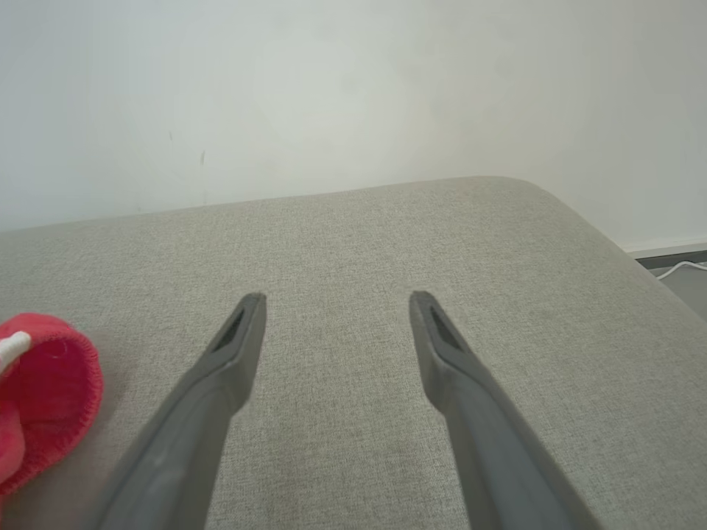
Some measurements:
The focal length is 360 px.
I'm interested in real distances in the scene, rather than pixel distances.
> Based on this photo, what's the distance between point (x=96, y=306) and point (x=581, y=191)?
72.1 centimetres
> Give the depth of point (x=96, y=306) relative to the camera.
26.0 centimetres
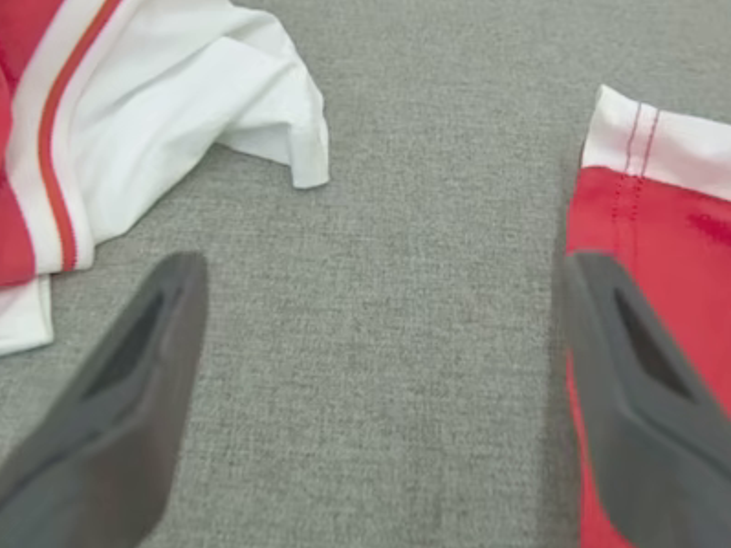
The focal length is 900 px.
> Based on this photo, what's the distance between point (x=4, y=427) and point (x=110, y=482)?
12.8 centimetres
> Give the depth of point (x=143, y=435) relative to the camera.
8.4 centimetres
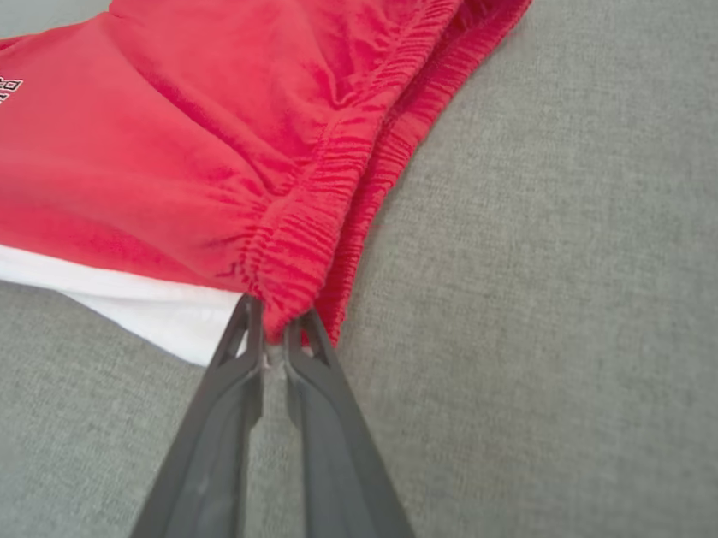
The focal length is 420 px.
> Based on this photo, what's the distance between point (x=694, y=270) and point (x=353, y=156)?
10.2 centimetres
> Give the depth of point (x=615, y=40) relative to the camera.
18.4 centimetres
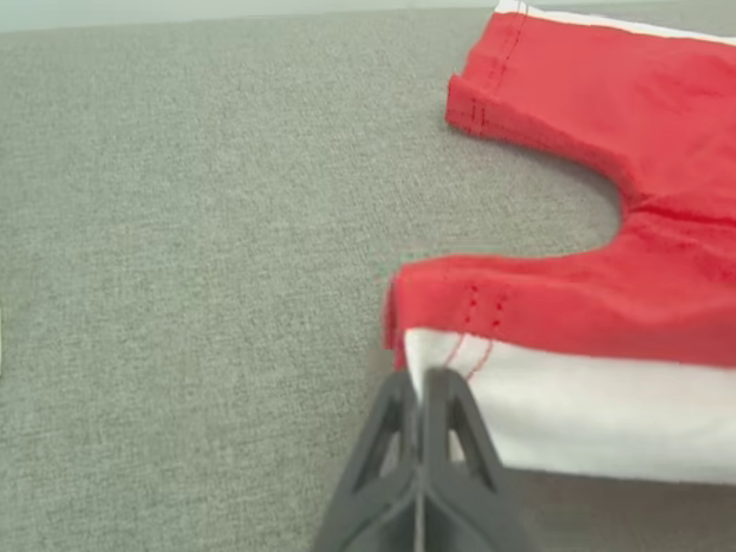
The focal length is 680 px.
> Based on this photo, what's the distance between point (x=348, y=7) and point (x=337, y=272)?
38.4 centimetres
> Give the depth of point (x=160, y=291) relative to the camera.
21.8 centimetres
